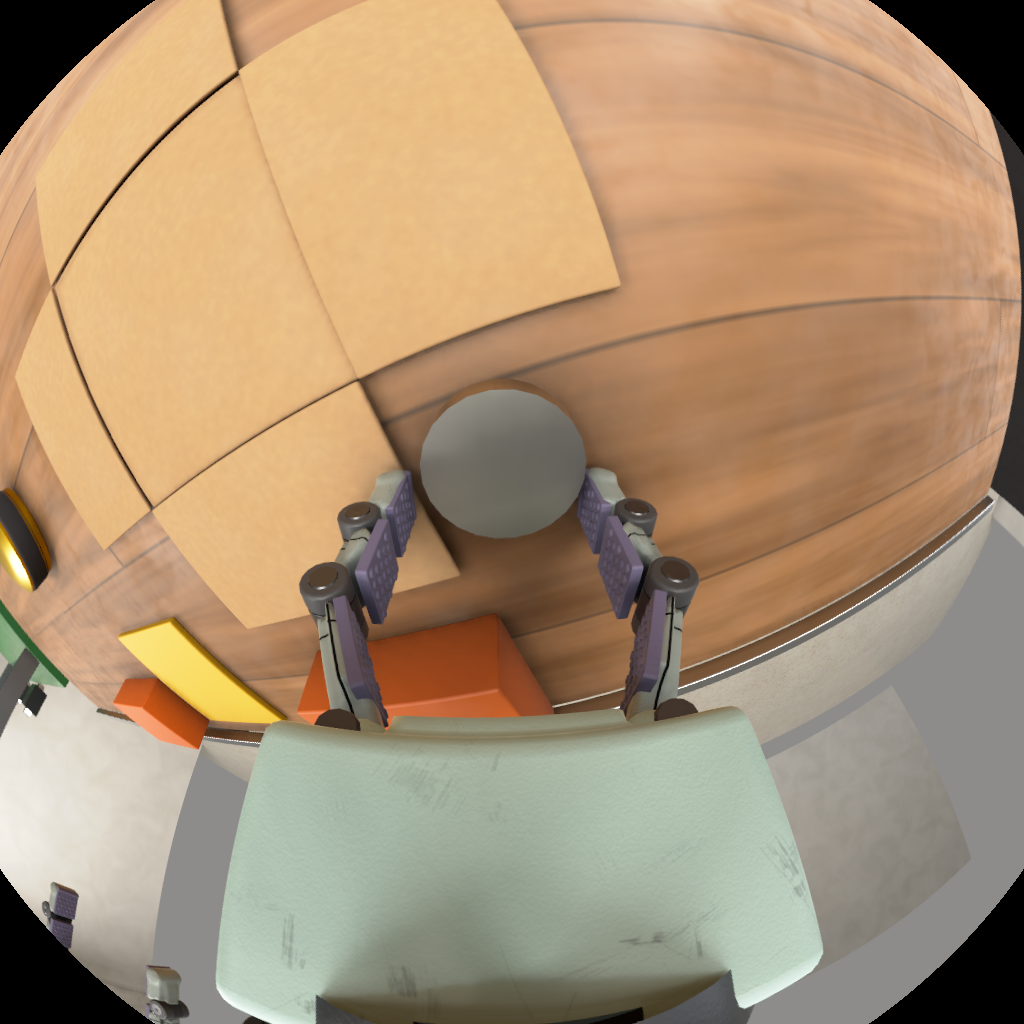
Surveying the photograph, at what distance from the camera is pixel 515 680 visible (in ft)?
0.62

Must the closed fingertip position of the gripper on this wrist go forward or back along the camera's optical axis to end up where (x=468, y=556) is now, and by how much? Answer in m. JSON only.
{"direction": "forward", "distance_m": 0.037}

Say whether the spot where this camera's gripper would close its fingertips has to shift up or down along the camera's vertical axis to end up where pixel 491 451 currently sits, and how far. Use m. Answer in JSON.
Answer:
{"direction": "up", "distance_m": 0.021}

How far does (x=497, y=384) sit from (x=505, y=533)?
0.190 feet

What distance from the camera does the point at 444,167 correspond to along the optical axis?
0.276ft

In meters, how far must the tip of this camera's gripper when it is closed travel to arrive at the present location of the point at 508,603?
0.07

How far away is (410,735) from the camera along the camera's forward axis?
0.154ft

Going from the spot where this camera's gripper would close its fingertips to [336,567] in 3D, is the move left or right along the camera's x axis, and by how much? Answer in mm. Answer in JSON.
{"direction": "left", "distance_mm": 42}

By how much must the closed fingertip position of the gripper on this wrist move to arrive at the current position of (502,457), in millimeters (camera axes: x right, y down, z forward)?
(2, -19, -9)

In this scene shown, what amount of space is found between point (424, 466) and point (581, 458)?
5.6 centimetres

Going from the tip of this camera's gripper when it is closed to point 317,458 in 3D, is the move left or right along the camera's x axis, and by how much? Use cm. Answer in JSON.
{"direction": "left", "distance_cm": 7.4}

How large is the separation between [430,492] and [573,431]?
56mm

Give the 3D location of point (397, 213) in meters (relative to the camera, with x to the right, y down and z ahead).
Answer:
(-0.037, -0.098, 0.092)

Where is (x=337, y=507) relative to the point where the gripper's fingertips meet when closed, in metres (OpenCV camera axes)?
(-0.071, -0.002, 0.012)

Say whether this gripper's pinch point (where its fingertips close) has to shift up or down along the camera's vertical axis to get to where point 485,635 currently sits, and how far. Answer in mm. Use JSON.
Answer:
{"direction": "down", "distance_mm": 64}

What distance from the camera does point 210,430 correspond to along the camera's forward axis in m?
0.13

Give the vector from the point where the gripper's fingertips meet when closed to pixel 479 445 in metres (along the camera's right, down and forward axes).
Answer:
(-0.006, -0.023, -0.012)

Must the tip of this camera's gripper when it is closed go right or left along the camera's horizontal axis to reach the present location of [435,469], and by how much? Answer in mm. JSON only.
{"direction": "left", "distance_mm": 22}

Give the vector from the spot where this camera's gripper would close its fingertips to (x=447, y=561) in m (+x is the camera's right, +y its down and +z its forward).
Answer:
(-0.024, 0.023, 0.031)

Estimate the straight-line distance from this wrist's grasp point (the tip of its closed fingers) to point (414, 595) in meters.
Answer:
0.08
